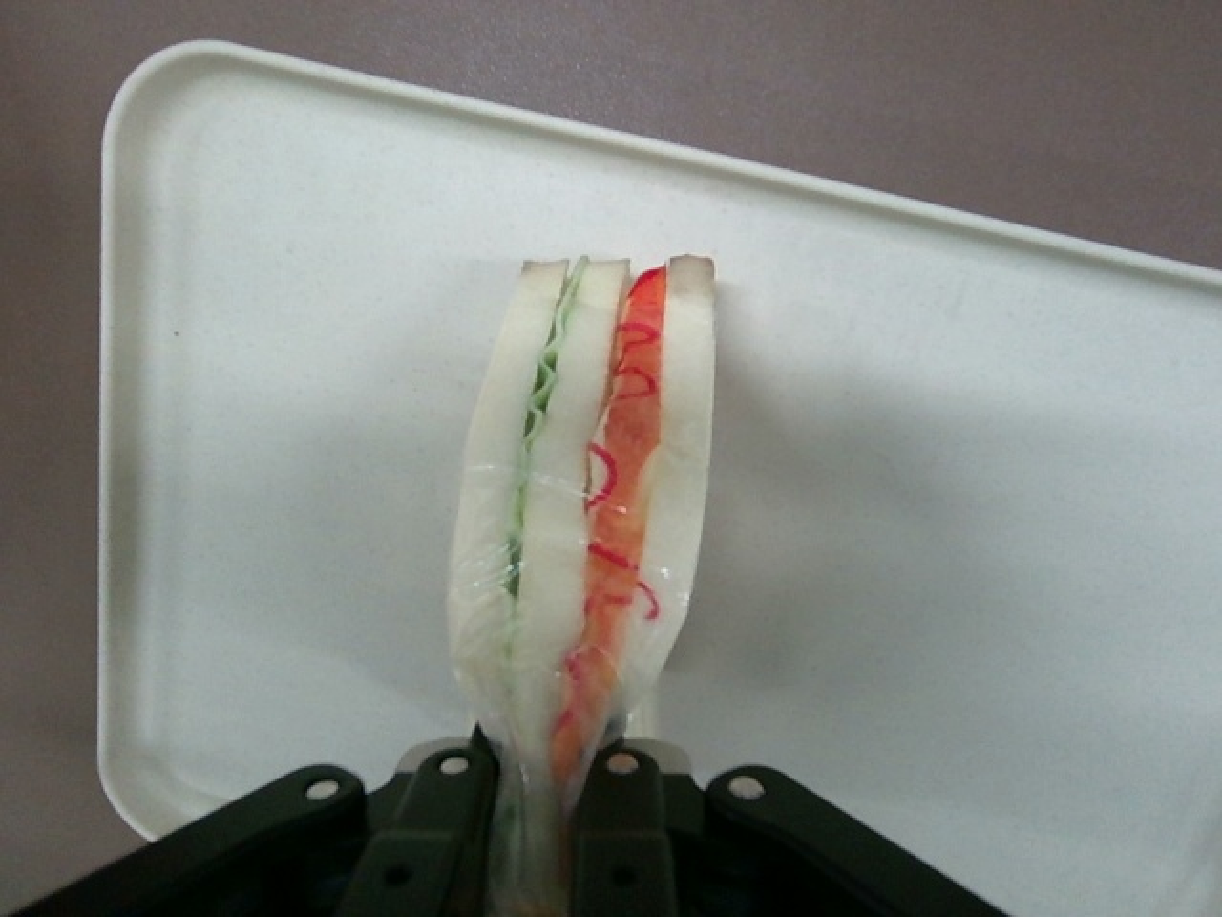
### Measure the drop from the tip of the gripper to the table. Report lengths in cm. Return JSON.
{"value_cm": 7.2}

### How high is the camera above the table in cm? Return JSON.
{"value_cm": 21.2}

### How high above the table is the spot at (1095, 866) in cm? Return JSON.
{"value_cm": 0.0}

